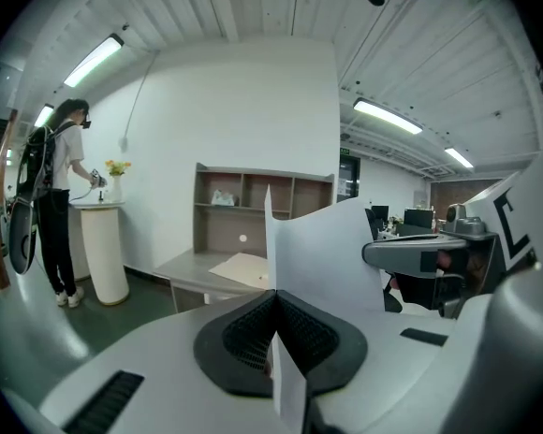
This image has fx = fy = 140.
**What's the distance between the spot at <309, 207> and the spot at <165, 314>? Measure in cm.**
About 130.4 cm

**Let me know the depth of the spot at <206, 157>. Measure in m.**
About 0.972 m

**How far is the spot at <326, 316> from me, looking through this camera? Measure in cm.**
About 6.4 cm

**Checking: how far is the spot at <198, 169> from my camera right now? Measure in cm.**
About 85.5 cm

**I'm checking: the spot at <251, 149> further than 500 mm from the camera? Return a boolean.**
True

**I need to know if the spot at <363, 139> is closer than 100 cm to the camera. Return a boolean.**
False

